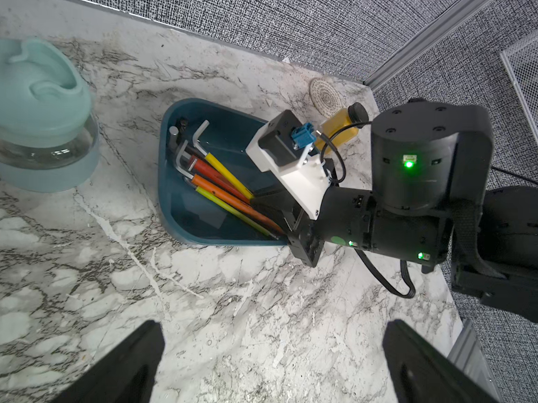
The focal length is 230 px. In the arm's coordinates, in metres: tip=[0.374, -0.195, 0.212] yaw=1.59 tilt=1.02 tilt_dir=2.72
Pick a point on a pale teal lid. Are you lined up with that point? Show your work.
Pale teal lid: pixel (19, 86)
Spot straight below the gripper: (161, 315)
Gap right in the image ≈ -0.128 m
Gap up in the image ≈ 0.126 m
Image right, in the arm's axes = (cos(yaw), sin(yaw)) = (cos(1.59), sin(1.59)) = (-0.019, 1.000)
Image up, in the arm's axes = (-sin(yaw), cos(yaw)) = (-1.000, -0.019)
Move = gap right × image right + gap up × image up = -0.128 × (-0.019, 1.000) + 0.126 × (-1.000, -0.019) = (-0.124, -0.130) m
Goal = tip + move = (0.374, -0.195) + (-0.124, -0.130) = (0.250, -0.325) m
Length of the move = √((-0.124)² + (-0.130)²) = 0.180 m
Lined up (within 0.02 m)? 0.180 ≥ 0.02, so no
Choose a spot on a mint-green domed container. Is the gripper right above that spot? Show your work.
Mint-green domed container: pixel (29, 124)
Spot straight below the gripper: (161, 315)
Gap right in the image ≈ -0.119 m
Gap up in the image ≈ 0.107 m
Image right, in the arm's axes = (cos(yaw), sin(yaw)) = (cos(1.59), sin(1.59)) = (-0.019, 1.000)
Image up, in the arm's axes = (-sin(yaw), cos(yaw)) = (-1.000, -0.019)
Move = gap right × image right + gap up × image up = -0.119 × (-0.019, 1.000) + 0.107 × (-1.000, -0.019) = (-0.105, -0.121) m
Goal = tip + move = (0.374, -0.195) + (-0.105, -0.121) = (0.269, -0.316) m
Length of the move = √((-0.105)² + (-0.121)²) = 0.160 m
Lined up (within 0.02 m)? 0.160 ≥ 0.02, so no
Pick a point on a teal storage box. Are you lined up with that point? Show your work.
Teal storage box: pixel (195, 221)
Spot straight below the gripper: (161, 315)
Gap right in the image ≈ 0.023 m
Gap up in the image ≈ 0.100 m
Image right, in the arm's axes = (cos(yaw), sin(yaw)) = (cos(1.59), sin(1.59)) = (-0.019, 1.000)
Image up, in the arm's axes = (-sin(yaw), cos(yaw)) = (-1.000, -0.019)
Move = gap right × image right + gap up × image up = 0.023 × (-0.019, 1.000) + 0.100 × (-1.000, -0.019) = (-0.100, 0.021) m
Goal = tip + move = (0.374, -0.195) + (-0.100, 0.021) = (0.274, -0.174) m
Length of the move = √((-0.100)² + 0.021²) = 0.102 m
Lined up (within 0.02 m)? 0.102 ≥ 0.02, so no
